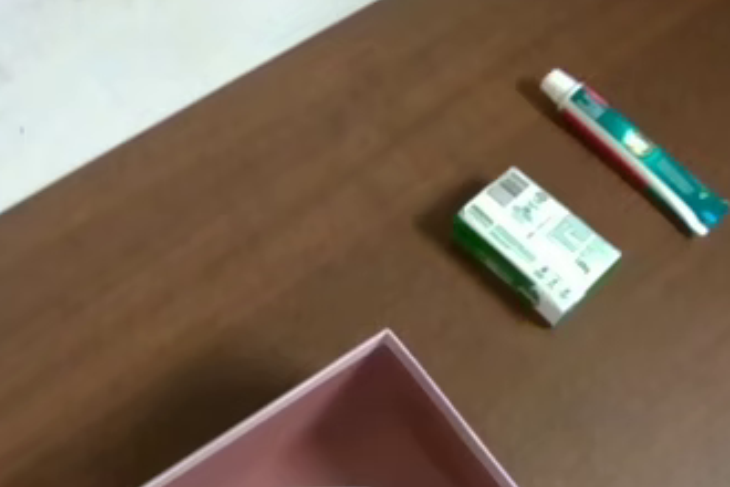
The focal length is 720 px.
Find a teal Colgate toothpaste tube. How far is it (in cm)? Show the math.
Location: (644, 162)
Edge pixels: (544, 79), (715, 222)
Apparent size = sqrt((715 - 544)**2 + (222 - 79)**2) = 223 px
True size ~ 14.6 cm
Depth = focal length * true size / apparent size = 720 * 14.6 / 223 = 47.1 cm
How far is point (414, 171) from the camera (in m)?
0.473
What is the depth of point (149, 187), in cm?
45.9
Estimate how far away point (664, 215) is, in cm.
46.6
